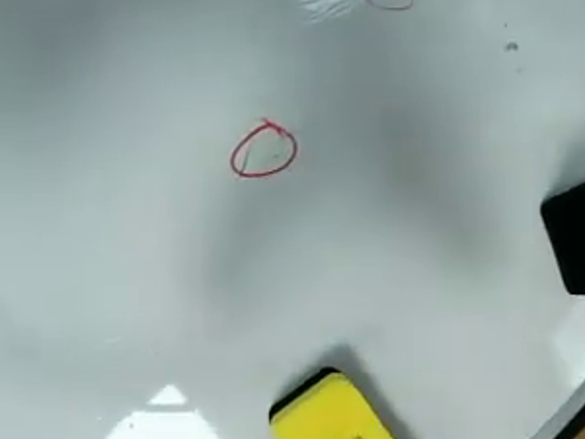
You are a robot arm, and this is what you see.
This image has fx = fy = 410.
direct distance point x=133, y=207–point x=236, y=330 (centimetres)	8.9
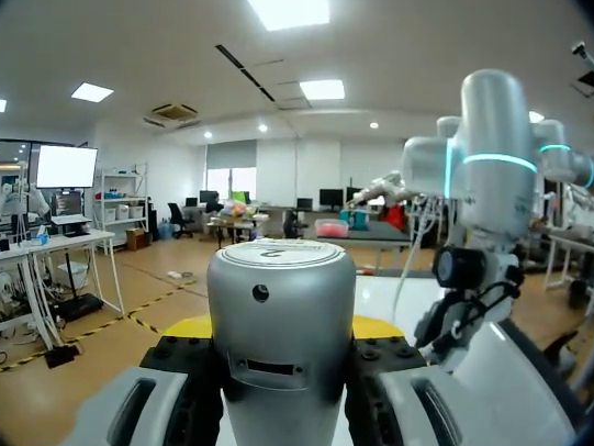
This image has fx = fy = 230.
direct distance point x=99, y=203–point x=120, y=189 (centimetres)	64.5
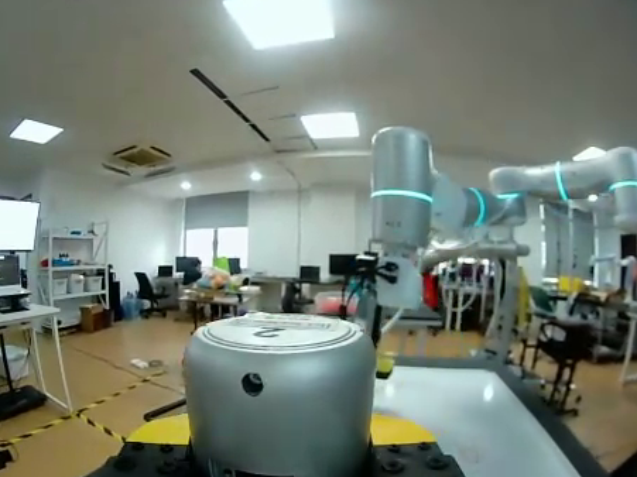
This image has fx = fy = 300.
direct distance point x=82, y=366–point x=173, y=295 (centimetres)	306.0
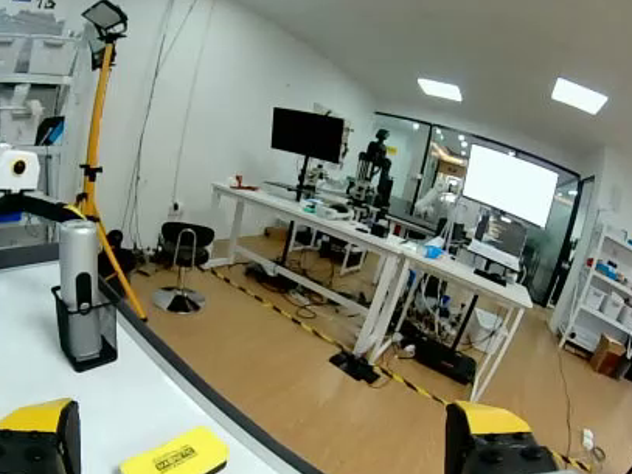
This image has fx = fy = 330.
direct distance point x=458, y=347–point x=368, y=104 (centimetres)	438.8
